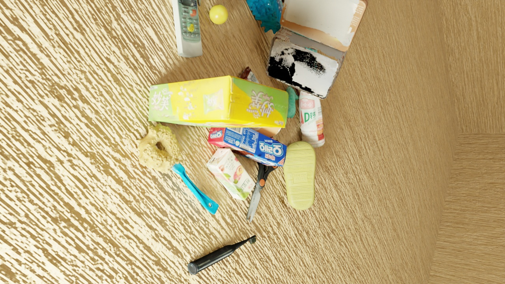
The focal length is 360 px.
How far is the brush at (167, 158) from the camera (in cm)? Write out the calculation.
Edge pixels: (138, 148), (218, 205)
True size parallel to the image plane: about 19.5 cm
Size in the image = sqrt((218 - 138)^2 + (205 - 148)^2) = 98 px
Depth = focal length * true size / size in the image = 360 * 19.5 / 98 = 71.6 cm
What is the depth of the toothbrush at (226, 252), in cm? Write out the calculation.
Edge pixels: (188, 271), (255, 235)
True size parallel to the image plane: about 17.1 cm
Size in the image = sqrt((255 - 188)^2 + (271 - 235)^2) = 76 px
Depth = focal length * true size / size in the image = 360 * 17.1 / 76 = 81.0 cm
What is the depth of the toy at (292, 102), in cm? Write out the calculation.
Edge pixels: (291, 86), (292, 117)
True size parallel to the image plane: about 8.8 cm
Size in the image = sqrt((292 - 291)^2 + (117 - 86)^2) = 31 px
Depth = focal length * true size / size in the image = 360 * 8.8 / 31 = 102.2 cm
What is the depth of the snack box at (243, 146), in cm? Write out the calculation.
Edge pixels: (209, 128), (285, 158)
True size parallel to the image plane: about 18.7 cm
Size in the image = sqrt((285 - 209)^2 + (158 - 128)^2) = 82 px
Depth = focal length * true size / size in the image = 360 * 18.7 / 82 = 82.1 cm
